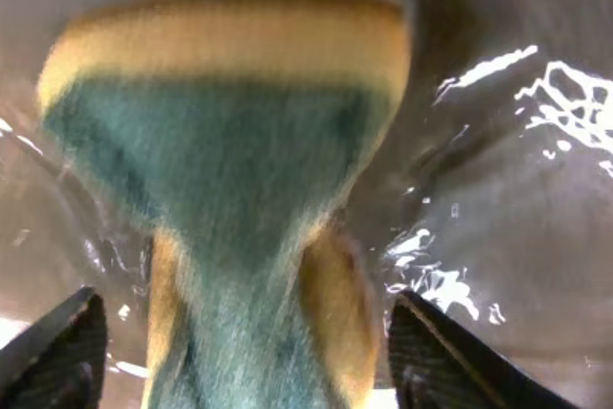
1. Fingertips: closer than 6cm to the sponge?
Yes
